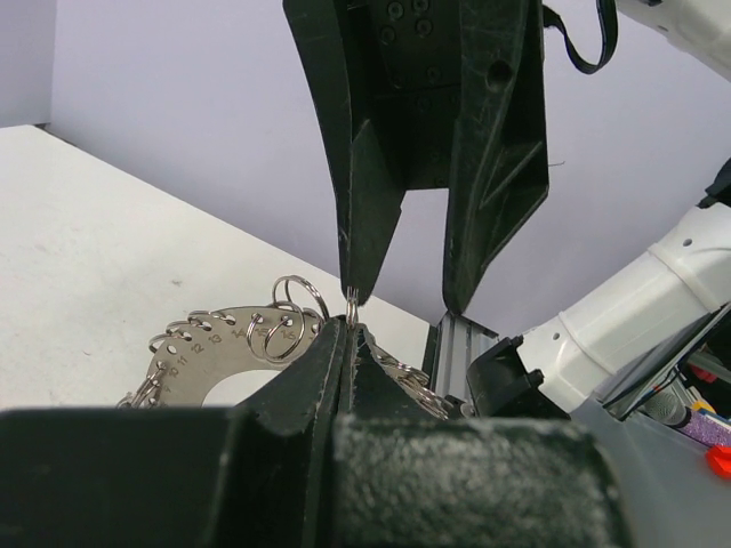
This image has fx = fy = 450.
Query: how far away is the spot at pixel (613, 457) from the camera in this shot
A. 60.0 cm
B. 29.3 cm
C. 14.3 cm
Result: A.
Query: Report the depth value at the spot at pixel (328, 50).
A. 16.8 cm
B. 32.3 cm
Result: A.
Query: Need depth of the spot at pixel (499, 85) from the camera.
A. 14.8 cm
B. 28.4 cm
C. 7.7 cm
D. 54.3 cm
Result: A.
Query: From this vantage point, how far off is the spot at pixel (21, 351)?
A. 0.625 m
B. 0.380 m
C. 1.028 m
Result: B.
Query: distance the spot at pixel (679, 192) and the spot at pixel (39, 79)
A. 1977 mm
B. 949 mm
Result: B.
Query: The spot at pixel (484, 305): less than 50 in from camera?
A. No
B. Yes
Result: B.
